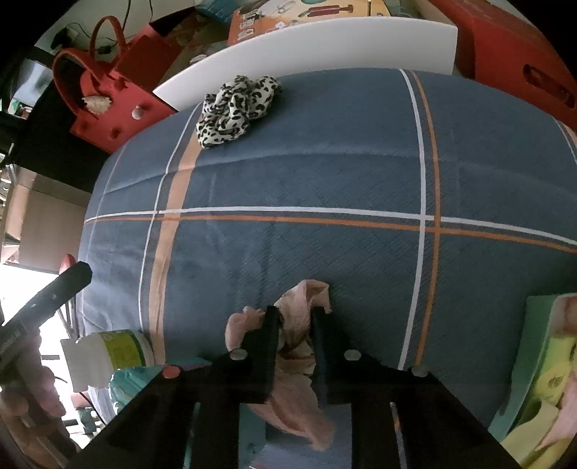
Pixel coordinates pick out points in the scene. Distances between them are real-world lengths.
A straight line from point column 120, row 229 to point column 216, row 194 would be 0.168m long.
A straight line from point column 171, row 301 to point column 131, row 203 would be 0.150m long.
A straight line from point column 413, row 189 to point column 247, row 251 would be 0.115m long.
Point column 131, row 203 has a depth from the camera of 0.220m.
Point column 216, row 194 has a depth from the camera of 0.168m.
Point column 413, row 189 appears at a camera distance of 0.116m.
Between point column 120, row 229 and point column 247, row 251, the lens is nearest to point column 247, row 251.
